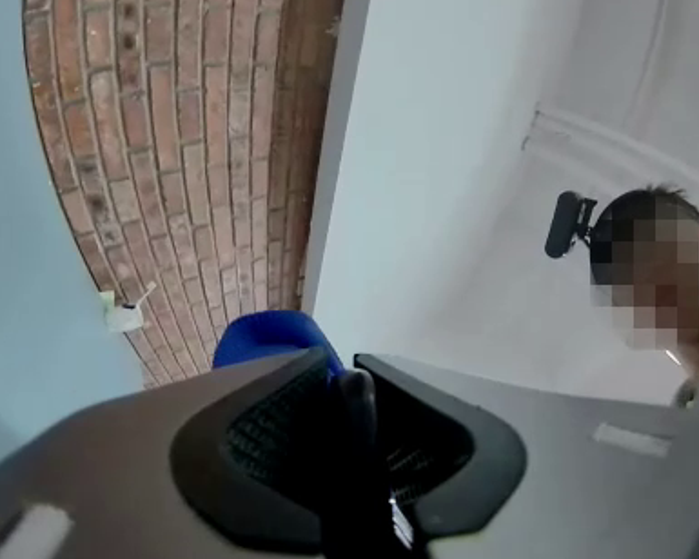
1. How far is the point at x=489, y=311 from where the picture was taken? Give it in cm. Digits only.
226.3
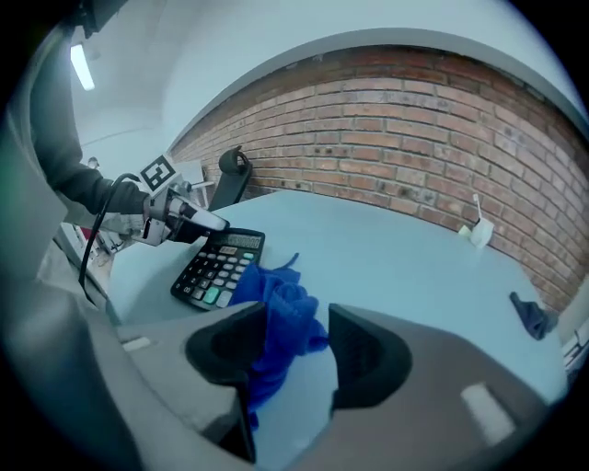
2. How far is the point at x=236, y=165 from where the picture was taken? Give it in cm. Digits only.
69.7
